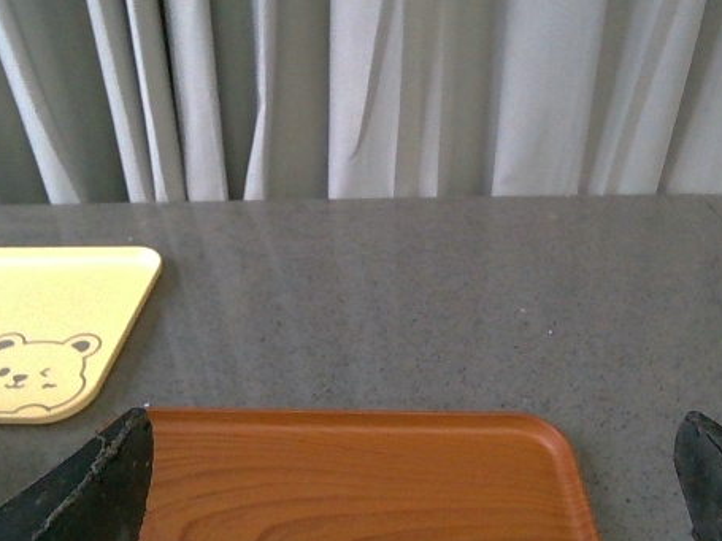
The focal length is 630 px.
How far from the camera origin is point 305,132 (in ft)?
2.28

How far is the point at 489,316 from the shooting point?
1.748ft

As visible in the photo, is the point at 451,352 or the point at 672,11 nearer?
the point at 451,352

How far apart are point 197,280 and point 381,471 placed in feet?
0.93

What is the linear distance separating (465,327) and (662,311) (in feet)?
0.56

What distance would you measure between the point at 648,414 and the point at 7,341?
0.50 meters

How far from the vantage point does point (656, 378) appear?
0.46m

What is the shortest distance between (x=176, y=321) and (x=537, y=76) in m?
0.41

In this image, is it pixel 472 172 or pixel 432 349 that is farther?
pixel 472 172

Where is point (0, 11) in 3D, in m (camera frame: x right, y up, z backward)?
(-0.351, 0.252, -0.618)

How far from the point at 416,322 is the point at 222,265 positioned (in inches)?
8.05

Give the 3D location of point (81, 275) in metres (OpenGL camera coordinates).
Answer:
(-0.266, -0.005, -0.600)

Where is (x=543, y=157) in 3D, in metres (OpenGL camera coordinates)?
(0.196, 0.121, -0.680)

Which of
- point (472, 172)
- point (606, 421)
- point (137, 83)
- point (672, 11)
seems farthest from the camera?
point (472, 172)

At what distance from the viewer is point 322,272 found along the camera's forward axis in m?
0.60

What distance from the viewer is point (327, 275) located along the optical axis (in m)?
0.59

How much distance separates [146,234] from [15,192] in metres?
0.22

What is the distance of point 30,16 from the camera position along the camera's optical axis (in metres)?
0.64

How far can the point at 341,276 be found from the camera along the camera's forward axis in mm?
592

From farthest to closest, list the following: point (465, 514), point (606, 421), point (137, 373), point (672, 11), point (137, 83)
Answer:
point (137, 83), point (672, 11), point (137, 373), point (606, 421), point (465, 514)

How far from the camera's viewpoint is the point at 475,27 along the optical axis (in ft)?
2.06

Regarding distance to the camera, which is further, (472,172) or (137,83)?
(472,172)

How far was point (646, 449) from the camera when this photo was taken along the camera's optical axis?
0.41 meters
